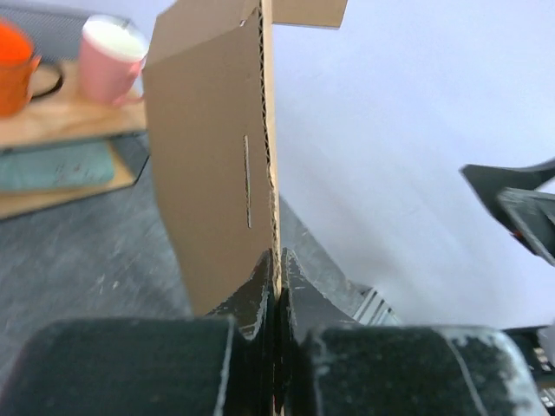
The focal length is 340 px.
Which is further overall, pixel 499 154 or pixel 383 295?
pixel 383 295

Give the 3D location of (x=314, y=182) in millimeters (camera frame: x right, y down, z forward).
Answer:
(85, -72, 915)

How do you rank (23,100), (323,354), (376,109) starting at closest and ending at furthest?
(323,354) < (23,100) < (376,109)

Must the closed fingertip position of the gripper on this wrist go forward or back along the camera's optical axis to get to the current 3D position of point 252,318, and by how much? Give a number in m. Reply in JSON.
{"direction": "back", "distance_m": 0.076}

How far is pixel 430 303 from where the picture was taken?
861 mm

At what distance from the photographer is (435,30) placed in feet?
2.155

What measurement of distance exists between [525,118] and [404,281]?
1.498 feet

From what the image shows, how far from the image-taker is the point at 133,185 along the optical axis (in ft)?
2.204

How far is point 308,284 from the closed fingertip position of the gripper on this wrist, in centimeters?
5.3

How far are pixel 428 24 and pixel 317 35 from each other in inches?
9.55

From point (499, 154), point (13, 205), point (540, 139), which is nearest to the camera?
point (13, 205)

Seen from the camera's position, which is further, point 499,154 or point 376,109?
point 376,109

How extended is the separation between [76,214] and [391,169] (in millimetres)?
653

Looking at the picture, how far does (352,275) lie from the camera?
36.50 inches

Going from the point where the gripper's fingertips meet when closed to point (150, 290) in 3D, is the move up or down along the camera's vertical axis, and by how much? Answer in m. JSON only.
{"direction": "down", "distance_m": 0.120}

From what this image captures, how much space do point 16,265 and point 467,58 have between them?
84.1 centimetres

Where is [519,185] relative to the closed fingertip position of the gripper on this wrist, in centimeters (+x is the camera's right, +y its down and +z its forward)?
(27.0, -4.5, 23.1)

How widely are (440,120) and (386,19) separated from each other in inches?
9.38

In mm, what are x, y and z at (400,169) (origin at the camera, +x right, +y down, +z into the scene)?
(271, -92, 784)

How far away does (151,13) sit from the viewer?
2.103ft

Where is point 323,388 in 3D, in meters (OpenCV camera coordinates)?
(0.004, 0.016, 0.031)

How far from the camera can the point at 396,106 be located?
0.742m

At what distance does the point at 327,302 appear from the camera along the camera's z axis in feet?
0.277

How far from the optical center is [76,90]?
0.505 meters

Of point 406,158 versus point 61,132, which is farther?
point 406,158

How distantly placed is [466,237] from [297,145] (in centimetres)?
46.4

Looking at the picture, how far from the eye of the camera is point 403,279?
2.877 ft
